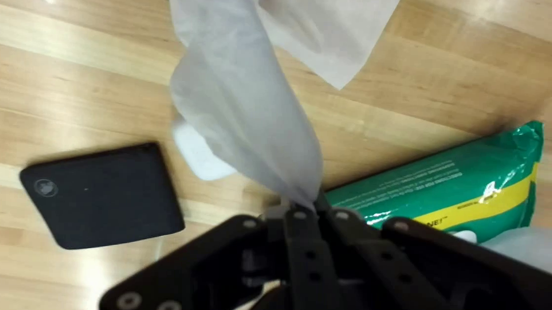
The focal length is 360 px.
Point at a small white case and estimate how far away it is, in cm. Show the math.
Position in the image: (199, 156)
Endpoints: (172, 129), (221, 178)
Span in pixels = √((221 - 172)² + (178 - 129)²) = 69 px
Real span ≈ 5.4 cm
Depth = focal length · real span / span in pixels = 360 · 5.4 / 69 = 28.2 cm
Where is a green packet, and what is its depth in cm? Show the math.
Position in the image: (438, 180)
Endpoints: (432, 155), (459, 231)
Span in pixels = √((459 - 432)² + (231 - 155)²) = 81 px
Real span ≈ 6.3 cm
Depth = focal length · real span / span in pixels = 360 · 6.3 / 81 = 28.0 cm
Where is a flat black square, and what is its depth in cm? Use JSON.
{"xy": [104, 198], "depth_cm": 30.3}
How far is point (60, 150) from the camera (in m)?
0.29
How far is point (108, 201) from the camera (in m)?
0.30
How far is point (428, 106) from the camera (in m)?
0.28
